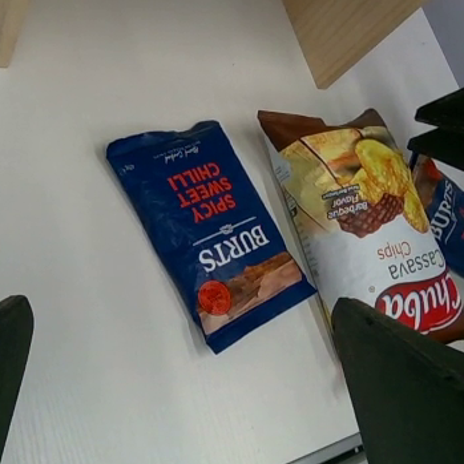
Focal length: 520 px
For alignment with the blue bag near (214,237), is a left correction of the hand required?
Nope.

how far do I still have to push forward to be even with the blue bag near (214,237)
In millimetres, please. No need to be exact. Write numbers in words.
Two hundred seven millimetres.

